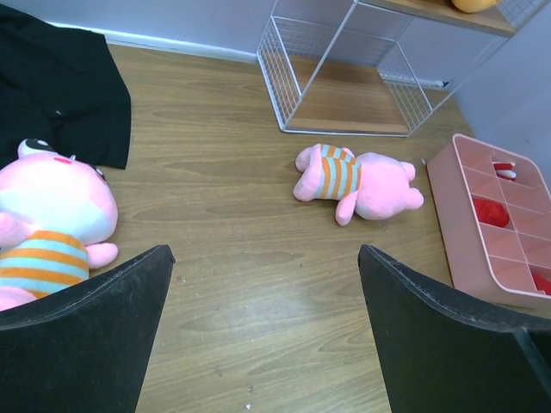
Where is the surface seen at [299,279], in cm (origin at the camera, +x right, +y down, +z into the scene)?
(3.0, 9.6, 47.2)

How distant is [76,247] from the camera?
1.092 feet

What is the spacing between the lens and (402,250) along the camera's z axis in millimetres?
567

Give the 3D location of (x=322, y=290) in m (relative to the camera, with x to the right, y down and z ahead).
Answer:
(0.063, 0.113, 0.477)

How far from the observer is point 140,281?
0.118 meters

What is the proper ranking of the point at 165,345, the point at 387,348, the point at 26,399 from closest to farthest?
the point at 26,399, the point at 387,348, the point at 165,345

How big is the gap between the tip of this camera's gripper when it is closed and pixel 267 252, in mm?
326

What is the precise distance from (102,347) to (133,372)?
0.026 m

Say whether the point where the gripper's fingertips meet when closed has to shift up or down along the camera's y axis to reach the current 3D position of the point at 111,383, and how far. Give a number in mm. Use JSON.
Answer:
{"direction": "down", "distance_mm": 32}

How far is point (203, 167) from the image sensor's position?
498 mm

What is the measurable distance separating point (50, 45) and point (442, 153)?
68.1 centimetres

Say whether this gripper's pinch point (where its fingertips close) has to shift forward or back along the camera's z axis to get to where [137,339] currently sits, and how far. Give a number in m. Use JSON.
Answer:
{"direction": "back", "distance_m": 0.034}

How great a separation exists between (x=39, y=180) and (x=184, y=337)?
22.2 cm

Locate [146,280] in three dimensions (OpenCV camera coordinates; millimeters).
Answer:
(-48, 26, 123)

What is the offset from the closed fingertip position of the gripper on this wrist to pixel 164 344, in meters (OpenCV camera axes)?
(-0.120, 0.131, 0.224)

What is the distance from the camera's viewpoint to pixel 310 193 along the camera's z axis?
0.503 m

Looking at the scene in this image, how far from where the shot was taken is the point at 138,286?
0.116 meters

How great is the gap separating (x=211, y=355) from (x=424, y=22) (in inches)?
29.63

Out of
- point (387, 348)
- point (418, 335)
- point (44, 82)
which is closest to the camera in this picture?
point (418, 335)

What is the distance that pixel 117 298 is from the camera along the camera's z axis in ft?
0.332

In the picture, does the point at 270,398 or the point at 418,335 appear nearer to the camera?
the point at 418,335

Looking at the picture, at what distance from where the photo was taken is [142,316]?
0.393 feet

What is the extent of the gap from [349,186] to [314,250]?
110 mm

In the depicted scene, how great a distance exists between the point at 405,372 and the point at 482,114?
3.089 ft

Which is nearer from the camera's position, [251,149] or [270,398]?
[270,398]

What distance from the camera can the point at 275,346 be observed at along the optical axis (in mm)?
418
